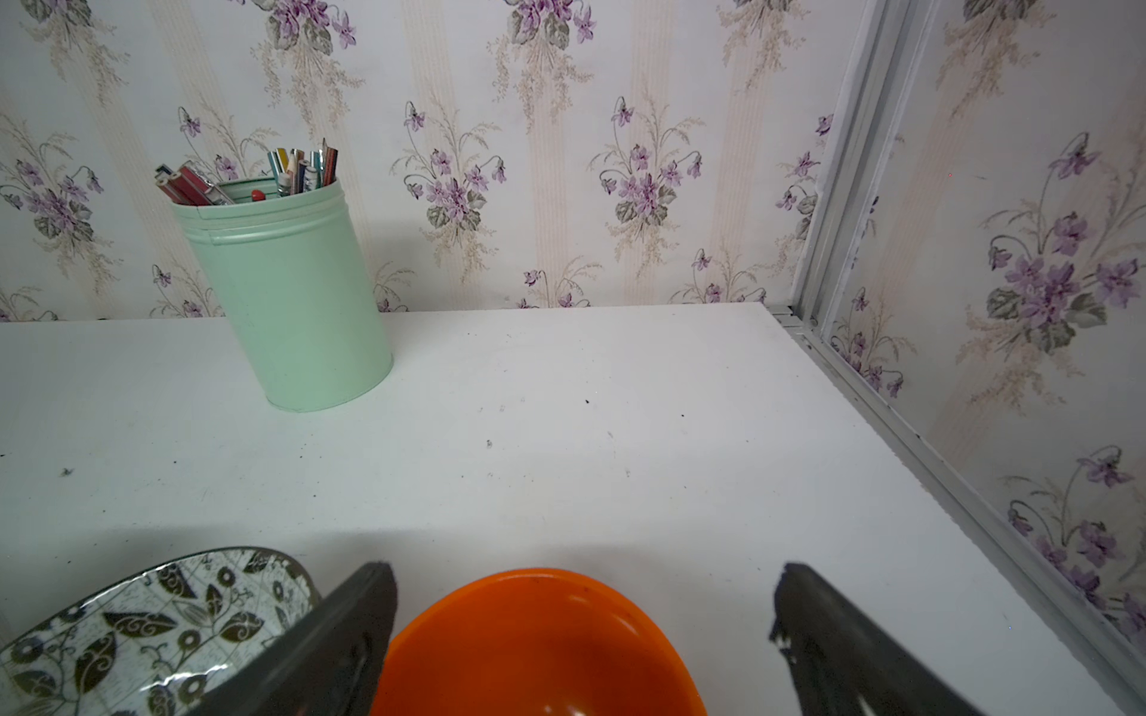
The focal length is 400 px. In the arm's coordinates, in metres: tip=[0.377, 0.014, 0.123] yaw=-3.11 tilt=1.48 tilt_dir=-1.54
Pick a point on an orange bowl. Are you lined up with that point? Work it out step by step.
Orange bowl: pixel (534, 651)
Where the gripper would land, going straight down: below the image
Error right in the image ≈ -0.018 m
Error up in the image ≈ 0.023 m
Image right, in the arm's axes = (cos(yaw), sin(yaw)) = (cos(-3.11), sin(-3.11)) = (-1.000, -0.032)
Image up, in the arm's axes = (-sin(yaw), cos(yaw)) = (0.032, -1.000)
Move = error right × image right + error up × image up = -0.018 × (-1.000, -0.032) + 0.023 × (0.032, -1.000) = (0.019, -0.022) m
Target = tip + move = (0.377, 0.014) + (0.019, -0.022) = (0.396, -0.008) m
Length of the move = √(0.019² + (-0.022)²) = 0.029 m
Lined up (within 0.02 m)? 0.029 ≥ 0.02, so no
